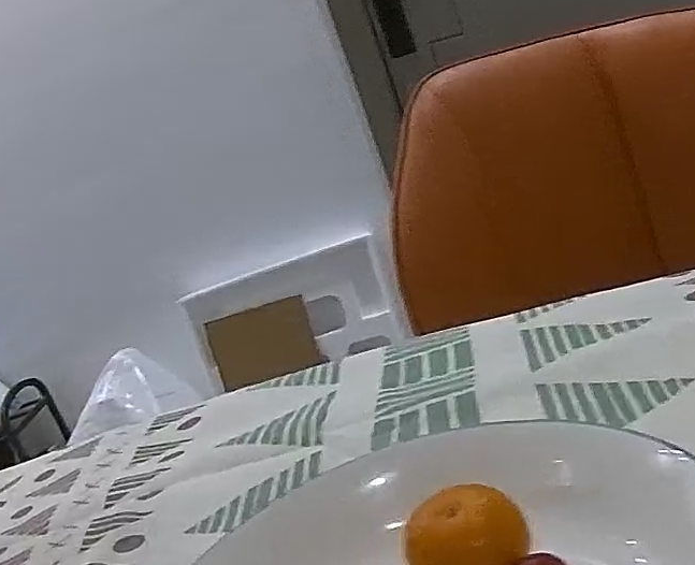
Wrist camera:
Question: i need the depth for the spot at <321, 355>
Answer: 182.1 cm

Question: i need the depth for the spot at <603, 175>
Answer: 73.4 cm

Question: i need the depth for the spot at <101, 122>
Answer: 179.0 cm

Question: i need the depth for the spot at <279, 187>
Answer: 177.4 cm

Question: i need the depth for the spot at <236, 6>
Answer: 166.5 cm

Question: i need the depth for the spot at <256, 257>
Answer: 182.9 cm

